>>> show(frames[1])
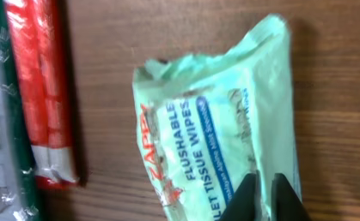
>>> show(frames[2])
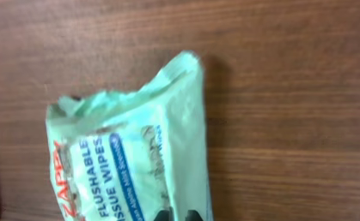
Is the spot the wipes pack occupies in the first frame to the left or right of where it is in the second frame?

right

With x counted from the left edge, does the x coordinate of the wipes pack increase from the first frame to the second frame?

no

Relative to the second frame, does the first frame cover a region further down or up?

down

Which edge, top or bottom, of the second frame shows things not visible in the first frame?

top

